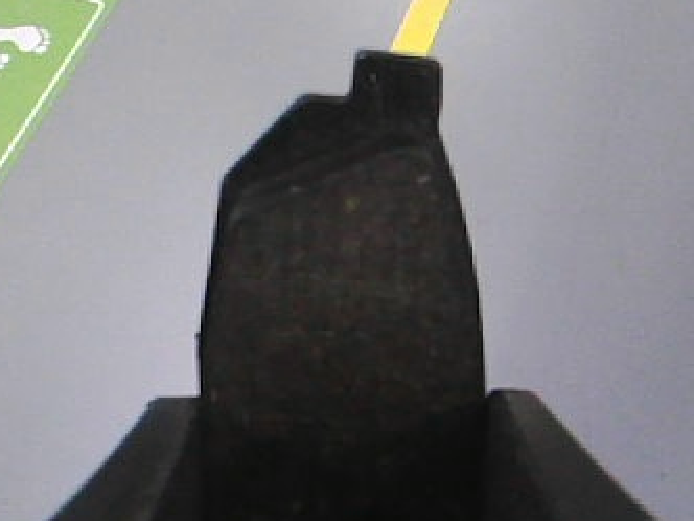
Prompt: Give me the depth of the spot at pixel (x=306, y=277).
Response: approx. 0.121 m

Prompt: Between the spot at pixel (x=460, y=369) and the spot at pixel (x=310, y=124), what's the distance?
Response: approx. 0.034 m

Prompt: Calculate the distance from the spot at pixel (x=306, y=277) to the spot at pixel (x=281, y=314).
Response: approx. 0.005 m

Prompt: Range to the spot at pixel (x=316, y=448)?
Response: approx. 0.121 m

Prompt: How far into the scene is the spot at pixel (x=281, y=314), counting from the camera?
Response: approx. 0.121 m

